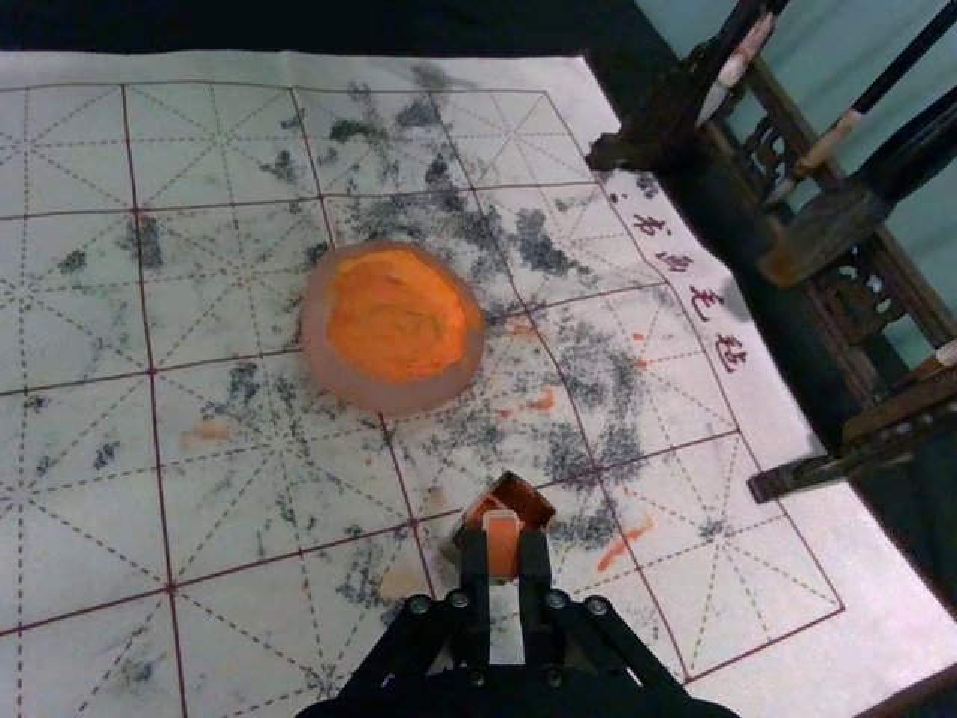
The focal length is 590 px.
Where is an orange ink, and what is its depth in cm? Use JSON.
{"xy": [397, 320], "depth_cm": 30.2}
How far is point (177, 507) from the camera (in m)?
0.24
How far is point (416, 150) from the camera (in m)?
0.39
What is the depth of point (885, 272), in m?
0.29
